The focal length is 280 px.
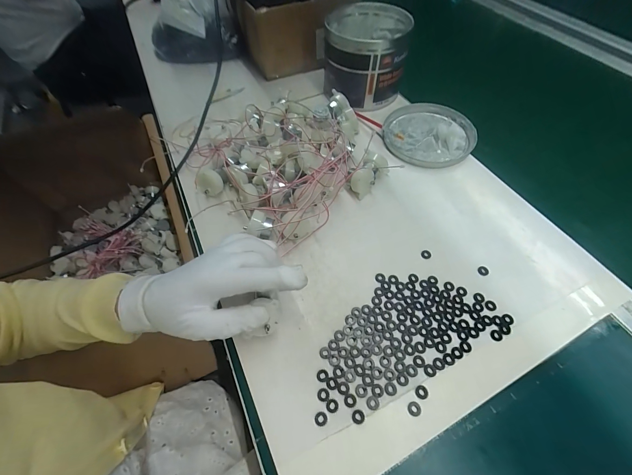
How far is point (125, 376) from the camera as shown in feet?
1.19

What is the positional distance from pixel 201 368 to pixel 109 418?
0.16 m

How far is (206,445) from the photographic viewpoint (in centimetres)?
32.5

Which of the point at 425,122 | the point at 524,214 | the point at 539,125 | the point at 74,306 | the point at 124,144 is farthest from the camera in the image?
the point at 539,125

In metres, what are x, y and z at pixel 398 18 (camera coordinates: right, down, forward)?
(0.125, -0.332, 0.421)

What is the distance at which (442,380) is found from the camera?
24.5cm

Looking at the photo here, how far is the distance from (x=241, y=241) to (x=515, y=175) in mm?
848

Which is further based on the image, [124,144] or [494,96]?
[494,96]

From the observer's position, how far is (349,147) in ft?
1.21

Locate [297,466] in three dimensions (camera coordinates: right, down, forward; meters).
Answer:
(-0.014, 0.178, 0.216)

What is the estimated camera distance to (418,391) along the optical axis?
24.0cm

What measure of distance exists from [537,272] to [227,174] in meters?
0.37

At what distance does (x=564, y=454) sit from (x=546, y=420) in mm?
23

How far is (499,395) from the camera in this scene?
0.784 feet

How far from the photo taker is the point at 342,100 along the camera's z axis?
1.380 feet

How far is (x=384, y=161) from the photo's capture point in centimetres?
35.8

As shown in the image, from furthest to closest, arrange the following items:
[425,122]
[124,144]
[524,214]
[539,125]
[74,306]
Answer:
[539,125]
[124,144]
[425,122]
[524,214]
[74,306]

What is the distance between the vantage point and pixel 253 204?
320 mm

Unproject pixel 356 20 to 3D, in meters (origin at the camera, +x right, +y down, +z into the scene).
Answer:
(0.067, -0.358, 0.459)

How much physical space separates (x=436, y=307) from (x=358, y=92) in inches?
13.61

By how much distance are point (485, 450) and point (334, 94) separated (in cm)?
45.7

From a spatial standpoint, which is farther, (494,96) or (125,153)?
(494,96)

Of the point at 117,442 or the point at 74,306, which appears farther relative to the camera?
the point at 74,306
